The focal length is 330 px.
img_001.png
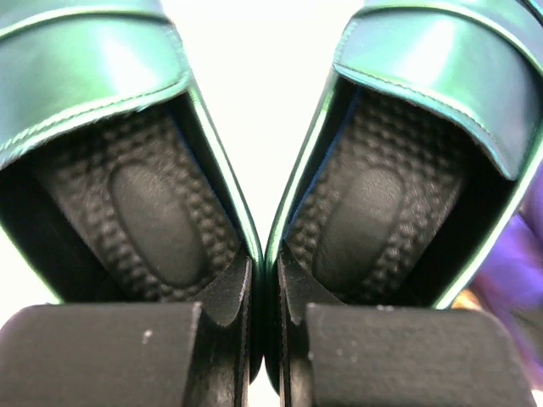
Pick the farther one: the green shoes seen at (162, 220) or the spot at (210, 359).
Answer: the green shoes seen at (162, 220)
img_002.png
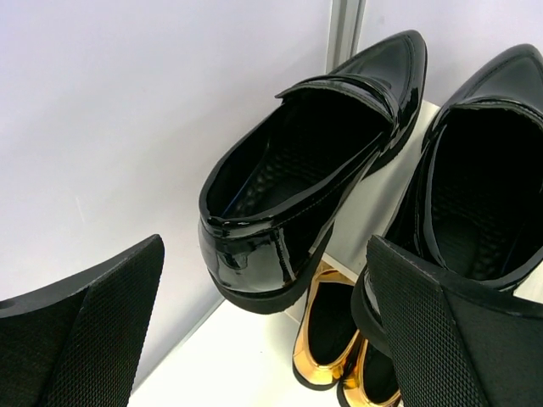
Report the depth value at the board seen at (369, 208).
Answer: 0.269 m
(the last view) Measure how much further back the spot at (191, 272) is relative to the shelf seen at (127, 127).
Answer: 0.214 m
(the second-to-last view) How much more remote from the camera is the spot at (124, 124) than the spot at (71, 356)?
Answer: 0.123 m
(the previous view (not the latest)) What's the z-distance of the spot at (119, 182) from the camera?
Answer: 0.152 m
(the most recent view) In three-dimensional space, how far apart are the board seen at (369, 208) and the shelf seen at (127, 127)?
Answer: 0.207 m
